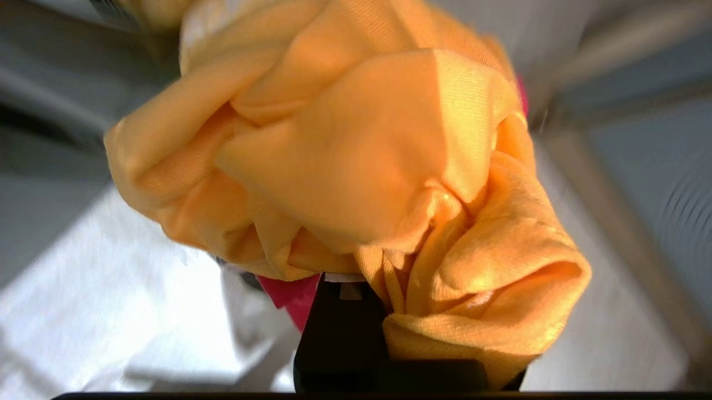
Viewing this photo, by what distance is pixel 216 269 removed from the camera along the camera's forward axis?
67.8cm

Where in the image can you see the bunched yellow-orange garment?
(356, 156)

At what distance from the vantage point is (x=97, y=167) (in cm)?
56.0
